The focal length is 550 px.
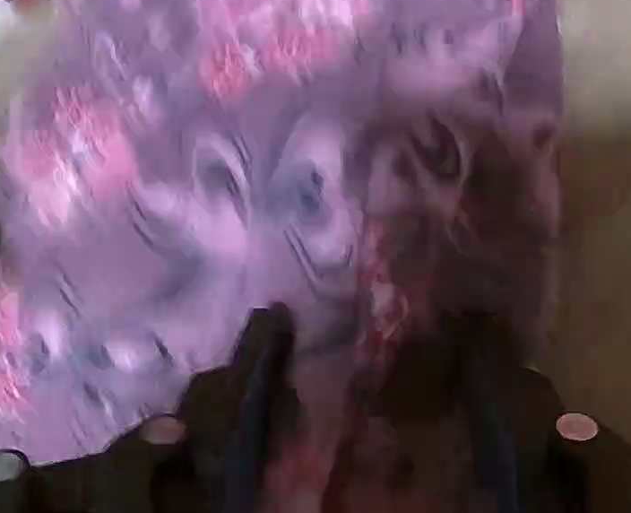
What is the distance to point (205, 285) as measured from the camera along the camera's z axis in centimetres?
13.3

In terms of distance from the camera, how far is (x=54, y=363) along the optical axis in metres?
0.146

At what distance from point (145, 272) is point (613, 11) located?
0.160 meters

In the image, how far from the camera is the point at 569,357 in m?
0.111

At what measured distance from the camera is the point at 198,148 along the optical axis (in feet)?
0.484

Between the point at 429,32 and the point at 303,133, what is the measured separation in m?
0.043

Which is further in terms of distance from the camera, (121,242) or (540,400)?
(121,242)

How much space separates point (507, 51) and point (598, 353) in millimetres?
80

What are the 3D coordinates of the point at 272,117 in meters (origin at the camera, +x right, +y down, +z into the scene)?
(-0.011, -0.036, 0.140)

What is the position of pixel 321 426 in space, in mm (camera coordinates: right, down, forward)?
(1, 34, 106)

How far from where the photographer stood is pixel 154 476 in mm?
73

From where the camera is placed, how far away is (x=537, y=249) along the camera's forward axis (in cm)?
11.8

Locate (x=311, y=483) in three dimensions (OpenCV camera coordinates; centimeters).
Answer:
(-0.1, 4.4, 10.1)

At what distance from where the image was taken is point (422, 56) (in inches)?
5.22

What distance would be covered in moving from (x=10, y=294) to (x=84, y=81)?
8.1cm

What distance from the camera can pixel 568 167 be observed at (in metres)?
0.130

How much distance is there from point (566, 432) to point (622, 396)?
3.8 cm

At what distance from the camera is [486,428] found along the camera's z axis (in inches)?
3.34

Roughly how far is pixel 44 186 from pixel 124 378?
0.083 meters

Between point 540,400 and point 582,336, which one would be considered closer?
point 540,400

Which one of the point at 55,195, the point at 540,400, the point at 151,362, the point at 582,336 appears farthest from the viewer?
the point at 55,195

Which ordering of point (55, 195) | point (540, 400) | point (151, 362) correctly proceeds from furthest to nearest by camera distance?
1. point (55, 195)
2. point (151, 362)
3. point (540, 400)
